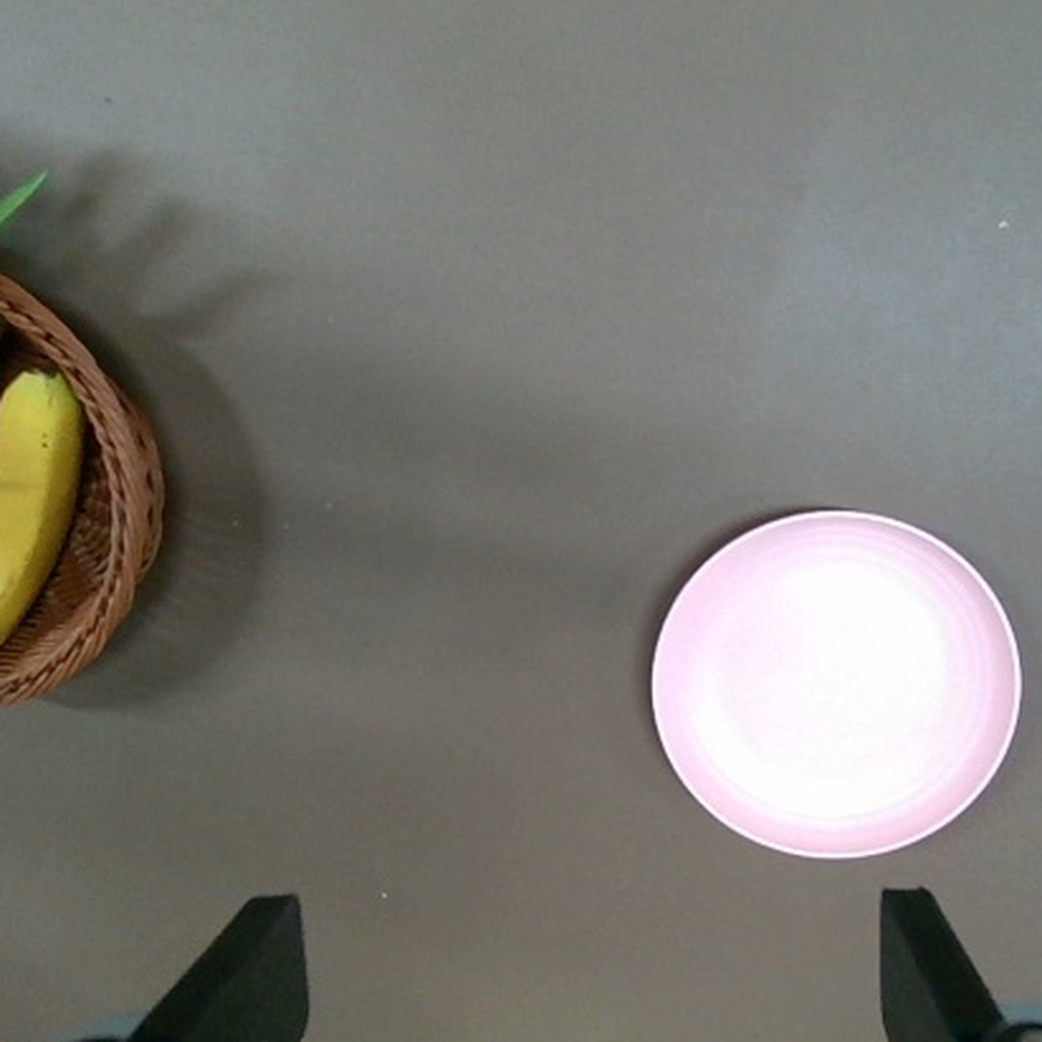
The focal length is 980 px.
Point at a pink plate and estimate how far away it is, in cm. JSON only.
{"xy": [835, 663], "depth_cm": 54.2}
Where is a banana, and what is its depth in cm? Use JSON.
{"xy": [31, 489], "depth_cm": 51.1}
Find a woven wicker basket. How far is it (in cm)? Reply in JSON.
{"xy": [115, 532], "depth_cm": 50.0}
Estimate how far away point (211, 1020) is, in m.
0.12
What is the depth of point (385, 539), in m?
0.56
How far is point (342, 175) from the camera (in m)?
0.53
